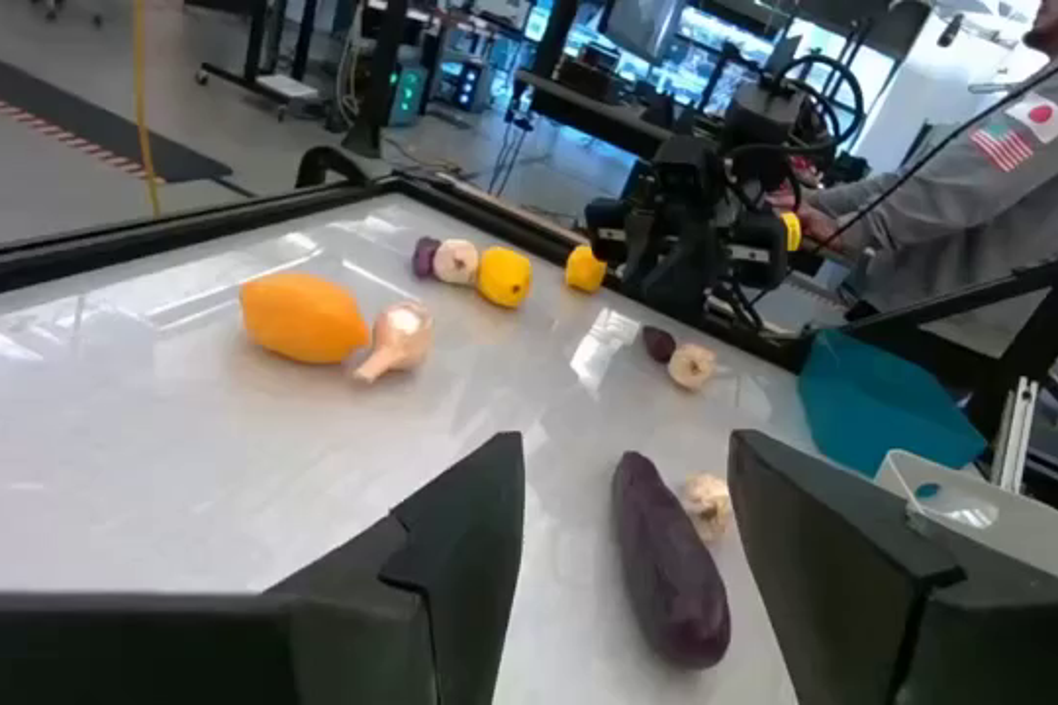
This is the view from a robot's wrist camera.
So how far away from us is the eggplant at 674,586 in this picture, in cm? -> 28.4 cm
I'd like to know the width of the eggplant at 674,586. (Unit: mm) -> 42 mm
